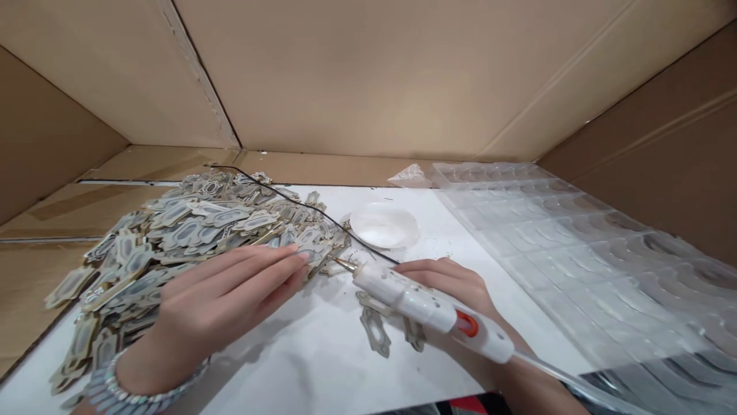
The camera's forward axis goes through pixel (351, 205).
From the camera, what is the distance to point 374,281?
13.2 cm

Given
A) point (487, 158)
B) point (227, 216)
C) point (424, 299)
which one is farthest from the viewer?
point (487, 158)

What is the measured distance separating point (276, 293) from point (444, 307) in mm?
127

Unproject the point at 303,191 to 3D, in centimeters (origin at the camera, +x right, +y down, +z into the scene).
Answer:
(-10.4, -4.1, 39.5)

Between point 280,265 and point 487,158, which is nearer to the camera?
point 280,265

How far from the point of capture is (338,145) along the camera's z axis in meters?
0.492

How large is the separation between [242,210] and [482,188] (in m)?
0.518

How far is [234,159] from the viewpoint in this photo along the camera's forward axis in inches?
17.28

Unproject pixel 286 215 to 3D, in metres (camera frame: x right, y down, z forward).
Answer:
(-0.116, 0.024, 0.320)

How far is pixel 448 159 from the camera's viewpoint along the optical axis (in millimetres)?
573

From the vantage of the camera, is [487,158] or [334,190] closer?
[334,190]

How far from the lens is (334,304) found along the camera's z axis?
0.238 m

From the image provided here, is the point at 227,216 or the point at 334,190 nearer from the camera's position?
the point at 227,216

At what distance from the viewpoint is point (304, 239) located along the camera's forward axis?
0.252 m

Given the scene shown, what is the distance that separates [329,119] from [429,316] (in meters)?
0.515

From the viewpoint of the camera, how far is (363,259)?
294 millimetres

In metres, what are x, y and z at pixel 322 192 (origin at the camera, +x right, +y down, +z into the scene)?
(-0.064, -0.037, 0.401)

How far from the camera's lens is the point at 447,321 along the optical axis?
11.8cm

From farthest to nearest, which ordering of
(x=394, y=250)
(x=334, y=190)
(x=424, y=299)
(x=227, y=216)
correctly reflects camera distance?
(x=334, y=190) > (x=394, y=250) > (x=227, y=216) > (x=424, y=299)

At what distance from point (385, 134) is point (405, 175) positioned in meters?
0.156

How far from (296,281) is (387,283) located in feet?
0.270

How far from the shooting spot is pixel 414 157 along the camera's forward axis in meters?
0.561

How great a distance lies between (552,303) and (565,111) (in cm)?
59.3
